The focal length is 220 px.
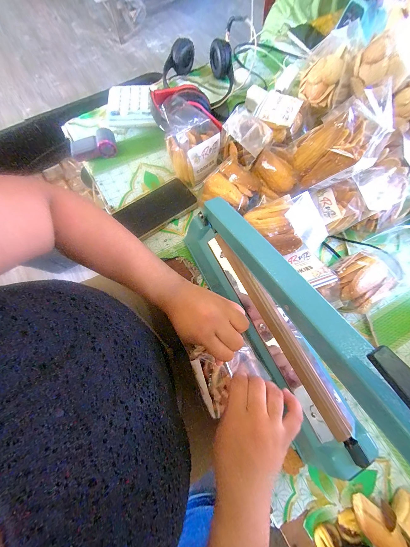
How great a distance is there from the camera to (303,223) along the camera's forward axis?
326 mm

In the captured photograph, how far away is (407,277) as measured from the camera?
16.30 inches

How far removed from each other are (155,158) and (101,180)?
0.410ft

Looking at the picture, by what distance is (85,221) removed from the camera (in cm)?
25.6

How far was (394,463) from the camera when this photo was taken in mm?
325

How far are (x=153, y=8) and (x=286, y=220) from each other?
84.51 inches

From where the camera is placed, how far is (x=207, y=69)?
0.549 metres

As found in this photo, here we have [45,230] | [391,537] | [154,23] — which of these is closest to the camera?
[45,230]

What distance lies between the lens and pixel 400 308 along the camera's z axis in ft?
1.309

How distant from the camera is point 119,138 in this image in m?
0.500

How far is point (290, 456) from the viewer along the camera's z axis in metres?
0.322

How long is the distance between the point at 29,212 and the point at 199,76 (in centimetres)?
57.3

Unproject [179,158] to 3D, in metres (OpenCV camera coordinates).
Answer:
(-0.049, -0.218, 0.412)

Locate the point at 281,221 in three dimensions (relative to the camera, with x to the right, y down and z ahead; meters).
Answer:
(0.116, -0.079, 0.329)

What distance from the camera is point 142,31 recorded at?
150.7 centimetres

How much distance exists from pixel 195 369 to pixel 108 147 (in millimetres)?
473

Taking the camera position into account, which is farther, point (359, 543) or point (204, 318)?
point (359, 543)

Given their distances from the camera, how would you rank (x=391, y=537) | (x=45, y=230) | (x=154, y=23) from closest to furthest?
(x=45, y=230) < (x=391, y=537) < (x=154, y=23)

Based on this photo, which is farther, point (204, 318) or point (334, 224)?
point (334, 224)

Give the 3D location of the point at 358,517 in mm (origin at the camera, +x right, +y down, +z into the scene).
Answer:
(208, 330, 294)

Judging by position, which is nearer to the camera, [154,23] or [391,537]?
[391,537]

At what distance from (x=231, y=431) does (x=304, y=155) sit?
1.231ft

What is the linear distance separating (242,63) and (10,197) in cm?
67.5
